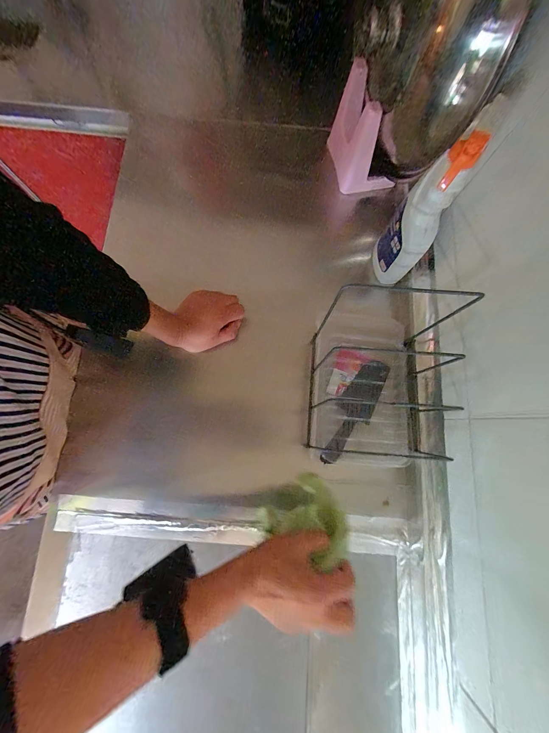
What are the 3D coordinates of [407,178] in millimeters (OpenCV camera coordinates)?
(222, -316, 459)

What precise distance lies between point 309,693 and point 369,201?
0.793m

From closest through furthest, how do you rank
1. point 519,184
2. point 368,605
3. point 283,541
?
point 283,541
point 519,184
point 368,605

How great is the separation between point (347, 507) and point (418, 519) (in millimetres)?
104

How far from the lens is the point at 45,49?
29.13 inches

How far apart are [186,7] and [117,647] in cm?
124.1

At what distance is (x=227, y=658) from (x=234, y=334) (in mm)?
448

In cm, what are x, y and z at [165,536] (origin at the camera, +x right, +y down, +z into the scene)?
(-15.5, 24.0, 38.7)

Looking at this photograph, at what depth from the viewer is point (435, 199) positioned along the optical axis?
0.333 metres

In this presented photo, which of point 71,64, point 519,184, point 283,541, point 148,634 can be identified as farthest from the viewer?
point 71,64

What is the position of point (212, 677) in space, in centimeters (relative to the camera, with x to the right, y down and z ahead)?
(-8.1, 40.9, 36.1)

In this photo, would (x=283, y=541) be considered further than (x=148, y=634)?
Yes

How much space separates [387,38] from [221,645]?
81.7 cm

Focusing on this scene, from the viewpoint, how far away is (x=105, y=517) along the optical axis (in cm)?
38.9

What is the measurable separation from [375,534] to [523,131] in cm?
52.4

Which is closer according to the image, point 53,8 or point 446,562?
point 446,562

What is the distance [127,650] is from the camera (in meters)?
0.212

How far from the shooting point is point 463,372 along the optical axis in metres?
0.351

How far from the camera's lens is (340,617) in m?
0.261

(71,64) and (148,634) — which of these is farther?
(71,64)

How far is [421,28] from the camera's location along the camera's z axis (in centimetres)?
33.0

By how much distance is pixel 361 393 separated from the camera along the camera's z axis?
16.49 inches

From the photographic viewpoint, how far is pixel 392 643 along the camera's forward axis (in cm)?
36.9
